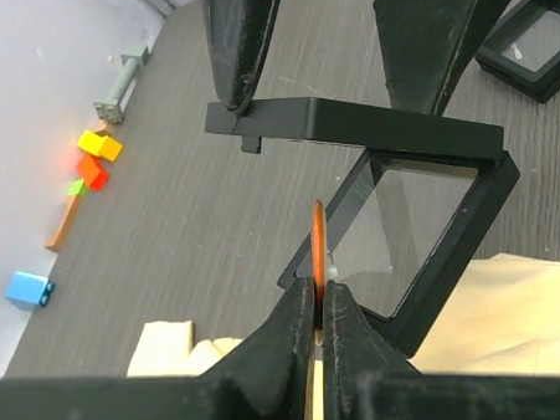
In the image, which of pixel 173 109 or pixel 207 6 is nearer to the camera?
pixel 207 6

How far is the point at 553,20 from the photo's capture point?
1.220 ft

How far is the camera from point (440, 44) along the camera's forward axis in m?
0.184

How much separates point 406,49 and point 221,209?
34.0 cm

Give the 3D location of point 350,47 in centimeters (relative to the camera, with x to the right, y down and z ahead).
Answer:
(6.9, -15.6, 51.6)

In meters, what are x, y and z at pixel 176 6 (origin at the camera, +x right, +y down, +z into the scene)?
(-0.162, -0.323, 0.879)

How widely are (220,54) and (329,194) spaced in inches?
11.08

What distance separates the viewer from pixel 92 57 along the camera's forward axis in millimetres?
783

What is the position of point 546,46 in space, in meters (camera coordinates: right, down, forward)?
(0.188, -0.115, 0.365)

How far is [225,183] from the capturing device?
534 mm

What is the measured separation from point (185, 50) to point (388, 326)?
666 mm

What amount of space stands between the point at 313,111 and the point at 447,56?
8.1 cm

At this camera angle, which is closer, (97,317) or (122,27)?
(97,317)

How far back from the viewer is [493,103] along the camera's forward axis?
14.67 inches

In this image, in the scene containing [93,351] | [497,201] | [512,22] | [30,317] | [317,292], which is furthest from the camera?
[30,317]

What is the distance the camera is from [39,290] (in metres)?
0.634

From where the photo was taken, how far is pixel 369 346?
0.092 meters

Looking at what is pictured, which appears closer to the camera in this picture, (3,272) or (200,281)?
(200,281)

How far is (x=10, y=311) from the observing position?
65.8cm

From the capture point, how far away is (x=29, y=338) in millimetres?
627

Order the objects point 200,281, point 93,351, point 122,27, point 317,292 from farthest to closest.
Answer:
point 122,27
point 93,351
point 200,281
point 317,292

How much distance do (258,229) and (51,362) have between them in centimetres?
27.9

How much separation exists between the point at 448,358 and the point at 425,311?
107 mm
